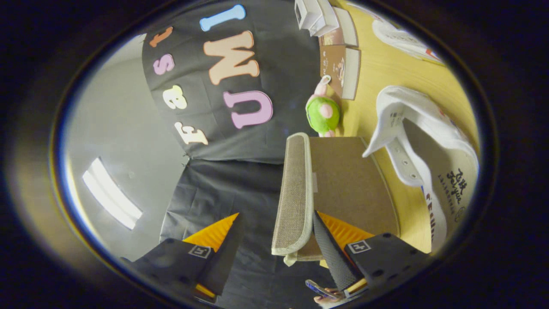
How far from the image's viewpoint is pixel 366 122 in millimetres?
263

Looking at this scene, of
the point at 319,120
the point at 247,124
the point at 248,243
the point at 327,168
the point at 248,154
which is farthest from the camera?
the point at 248,154

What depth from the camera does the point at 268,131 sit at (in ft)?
3.275

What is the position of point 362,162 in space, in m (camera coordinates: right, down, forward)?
(0.150, 0.004, 0.220)

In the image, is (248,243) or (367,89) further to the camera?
(248,243)

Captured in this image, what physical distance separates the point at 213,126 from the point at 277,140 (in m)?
0.539

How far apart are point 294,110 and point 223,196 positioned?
86.2cm

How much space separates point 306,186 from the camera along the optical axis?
16.9cm

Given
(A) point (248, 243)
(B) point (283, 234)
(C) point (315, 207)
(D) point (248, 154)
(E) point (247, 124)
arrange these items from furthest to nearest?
(D) point (248, 154), (E) point (247, 124), (A) point (248, 243), (C) point (315, 207), (B) point (283, 234)

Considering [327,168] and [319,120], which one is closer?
[327,168]

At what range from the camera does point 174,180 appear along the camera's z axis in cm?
123.1

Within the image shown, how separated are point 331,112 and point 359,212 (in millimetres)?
310

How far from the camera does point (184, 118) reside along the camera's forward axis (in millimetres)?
971

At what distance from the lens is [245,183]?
105.0 cm

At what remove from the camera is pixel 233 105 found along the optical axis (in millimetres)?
852

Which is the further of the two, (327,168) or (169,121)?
(169,121)

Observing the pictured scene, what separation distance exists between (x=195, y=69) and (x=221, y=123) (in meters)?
0.529

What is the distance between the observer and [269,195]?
951mm

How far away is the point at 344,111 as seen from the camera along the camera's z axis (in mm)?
383

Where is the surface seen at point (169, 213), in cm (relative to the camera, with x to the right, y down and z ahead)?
(-95.3, 54.3, 86.7)

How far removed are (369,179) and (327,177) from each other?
75 millimetres

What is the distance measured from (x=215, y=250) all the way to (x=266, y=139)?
3.377 feet

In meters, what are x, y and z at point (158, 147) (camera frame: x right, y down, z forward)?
(-1.251, -0.143, 1.067)
